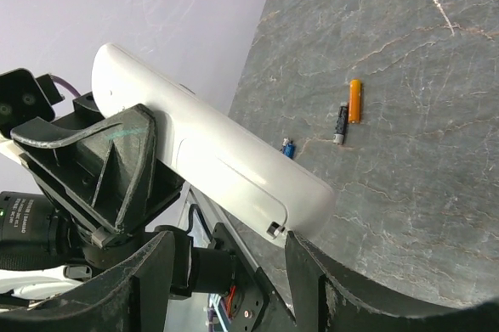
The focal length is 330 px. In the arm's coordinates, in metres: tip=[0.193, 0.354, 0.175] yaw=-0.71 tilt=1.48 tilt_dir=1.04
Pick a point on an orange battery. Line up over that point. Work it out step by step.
Orange battery: pixel (354, 106)
Going straight down, the gripper lands at: (449, 277)
Gap right in the picture ~ -0.030 m
Gap up in the picture ~ 0.170 m
Picture right, in the arm's axes = (cos(yaw), sin(yaw)) = (cos(-0.71), sin(-0.71)) = (0.758, -0.652)
Picture up, in the arm's axes = (-sin(yaw), cos(yaw)) = (0.652, 0.758)
Move = gap right * picture right + gap up * picture up = -0.030 * (0.758, -0.652) + 0.170 * (0.652, 0.758) = (0.088, 0.148) m
Goal = tip + move = (0.193, 0.354) + (0.088, 0.148) = (0.281, 0.502) m
Distance to move = sqrt(0.088**2 + 0.148**2) = 0.172 m
Lined up already (within 0.02 m)? 0.172 >= 0.02, so no
